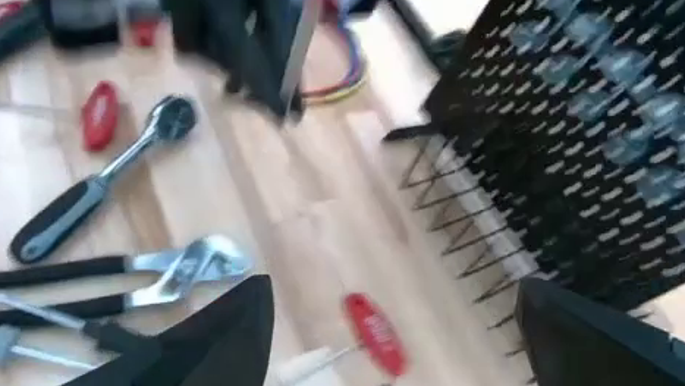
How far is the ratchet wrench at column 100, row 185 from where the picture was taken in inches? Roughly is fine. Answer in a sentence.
As far as I can tell, the ratchet wrench at column 100, row 185 is 15 in from the camera.
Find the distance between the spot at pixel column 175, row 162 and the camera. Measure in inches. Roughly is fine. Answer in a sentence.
The photo places the spot at pixel column 175, row 162 at a depth of 17 in.
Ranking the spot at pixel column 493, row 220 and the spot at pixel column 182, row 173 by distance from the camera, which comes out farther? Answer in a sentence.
Of the spot at pixel column 493, row 220 and the spot at pixel column 182, row 173, the one sitting further away is the spot at pixel column 493, row 220.
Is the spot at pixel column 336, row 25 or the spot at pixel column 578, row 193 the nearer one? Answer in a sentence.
Comparing how far the spot at pixel column 336, row 25 and the spot at pixel column 578, row 193 are from the camera, the nearer is the spot at pixel column 578, row 193.
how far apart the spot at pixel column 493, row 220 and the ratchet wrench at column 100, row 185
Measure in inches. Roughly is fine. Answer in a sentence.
Going straight from the spot at pixel column 493, row 220 to the ratchet wrench at column 100, row 185 covers 15 in.
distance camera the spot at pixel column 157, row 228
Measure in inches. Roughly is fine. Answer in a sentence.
The spot at pixel column 157, row 228 is at a depth of 15 in.
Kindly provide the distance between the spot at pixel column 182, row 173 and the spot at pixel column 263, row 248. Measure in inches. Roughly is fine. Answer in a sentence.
The estimated distance from the spot at pixel column 263, row 248 to the spot at pixel column 182, row 173 is 4 in.
